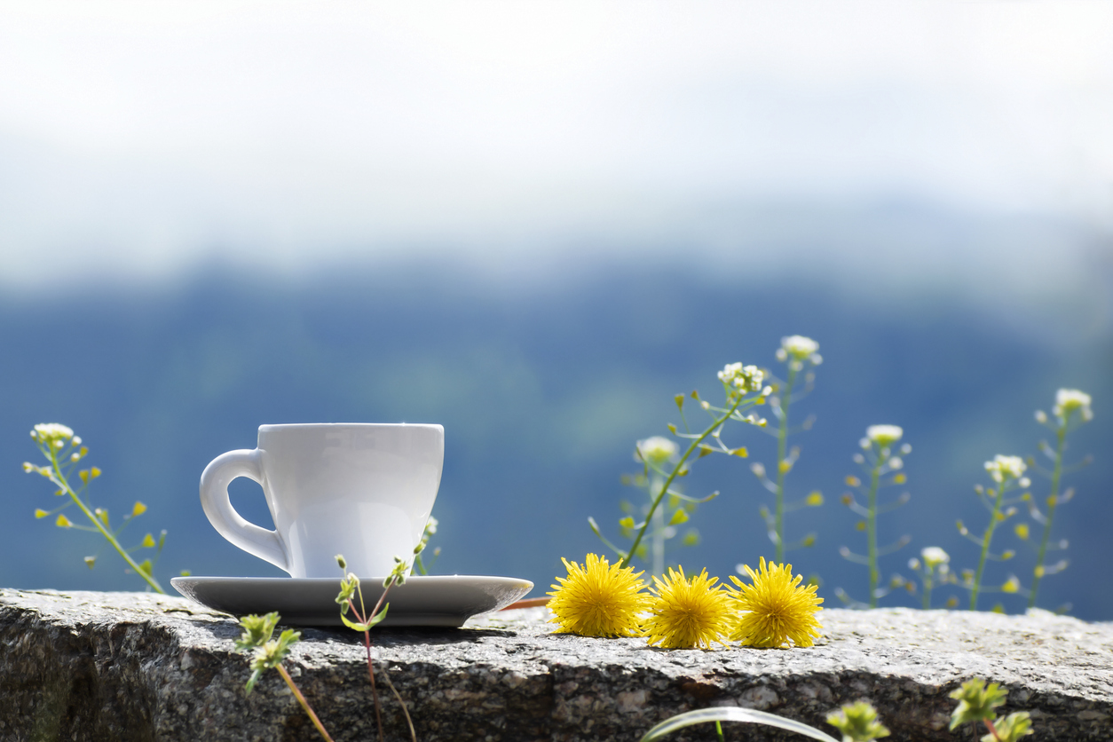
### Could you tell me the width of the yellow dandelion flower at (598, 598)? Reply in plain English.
The yellow dandelion flower at (598, 598) is roughly 34 mm across.

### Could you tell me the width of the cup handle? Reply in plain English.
The cup handle is roughly 23 mm across.

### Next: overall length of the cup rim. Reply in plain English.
Tip to tip, the cup rim measures about 64 mm.

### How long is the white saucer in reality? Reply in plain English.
The estimated length of the white saucer is 114 mm.

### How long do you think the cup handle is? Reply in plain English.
The span of the cup handle along its longest direction is 48 mm.

